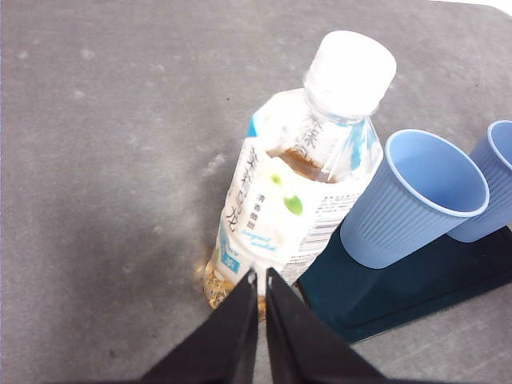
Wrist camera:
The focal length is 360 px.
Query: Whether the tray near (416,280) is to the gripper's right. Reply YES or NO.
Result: YES.
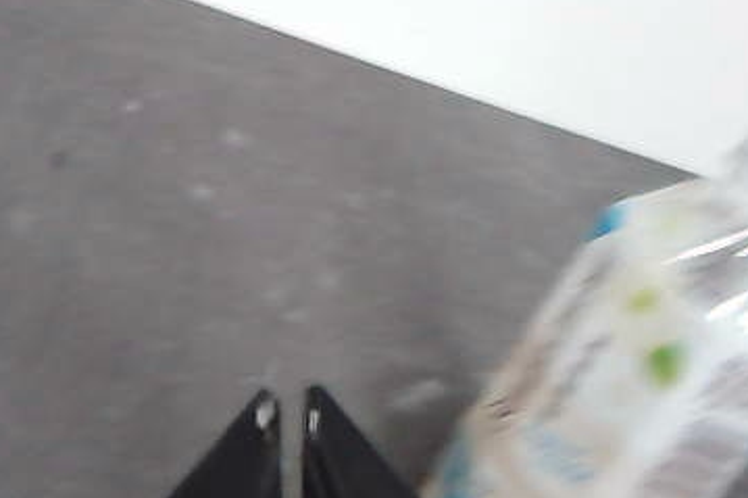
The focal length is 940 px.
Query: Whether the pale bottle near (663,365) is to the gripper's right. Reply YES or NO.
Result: YES.
